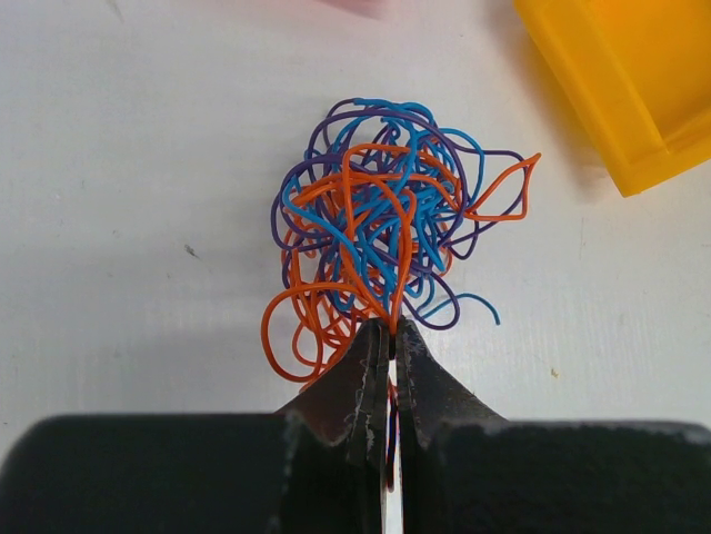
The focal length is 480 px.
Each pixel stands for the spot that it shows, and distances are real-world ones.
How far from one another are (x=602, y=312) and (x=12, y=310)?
0.920ft

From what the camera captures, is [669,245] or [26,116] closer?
[26,116]

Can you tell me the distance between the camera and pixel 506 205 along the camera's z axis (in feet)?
0.840

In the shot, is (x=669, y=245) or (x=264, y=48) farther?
(x=669, y=245)

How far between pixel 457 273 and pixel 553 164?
0.089 meters

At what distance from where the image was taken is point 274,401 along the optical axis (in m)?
0.217

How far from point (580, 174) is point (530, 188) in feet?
0.117

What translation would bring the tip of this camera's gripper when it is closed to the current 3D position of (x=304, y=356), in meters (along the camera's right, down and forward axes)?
(-0.033, 0.021, 0.070)

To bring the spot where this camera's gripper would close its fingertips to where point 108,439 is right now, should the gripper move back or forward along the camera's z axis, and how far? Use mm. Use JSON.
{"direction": "back", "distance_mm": 115}

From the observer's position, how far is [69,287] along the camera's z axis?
0.205m

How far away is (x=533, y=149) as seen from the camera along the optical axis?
10.39 inches

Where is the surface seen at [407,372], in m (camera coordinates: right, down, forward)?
(0.010, 0.021, 0.098)

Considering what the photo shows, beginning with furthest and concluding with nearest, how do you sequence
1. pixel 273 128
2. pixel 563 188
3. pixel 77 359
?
1. pixel 563 188
2. pixel 273 128
3. pixel 77 359

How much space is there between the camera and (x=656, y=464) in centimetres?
3.0

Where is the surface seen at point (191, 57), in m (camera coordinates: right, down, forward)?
(-0.076, -0.097, 0.229)

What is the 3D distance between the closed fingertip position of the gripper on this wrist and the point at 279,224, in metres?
0.098

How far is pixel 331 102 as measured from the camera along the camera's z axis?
0.790ft

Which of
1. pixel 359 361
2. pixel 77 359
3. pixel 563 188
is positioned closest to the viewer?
pixel 359 361

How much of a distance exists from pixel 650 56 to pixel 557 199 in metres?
0.122

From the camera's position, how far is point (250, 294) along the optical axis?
22.0 centimetres

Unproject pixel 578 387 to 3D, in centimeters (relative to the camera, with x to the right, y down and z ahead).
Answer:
(12.0, 6.5, 25.0)

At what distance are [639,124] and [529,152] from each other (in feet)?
0.186

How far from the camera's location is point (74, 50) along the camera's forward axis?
0.717 feet

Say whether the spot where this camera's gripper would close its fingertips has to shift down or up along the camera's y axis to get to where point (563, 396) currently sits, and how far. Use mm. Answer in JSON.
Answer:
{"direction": "down", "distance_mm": 50}

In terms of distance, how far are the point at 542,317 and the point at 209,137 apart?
0.189m

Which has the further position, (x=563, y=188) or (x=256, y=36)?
(x=563, y=188)

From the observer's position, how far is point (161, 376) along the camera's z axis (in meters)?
0.208
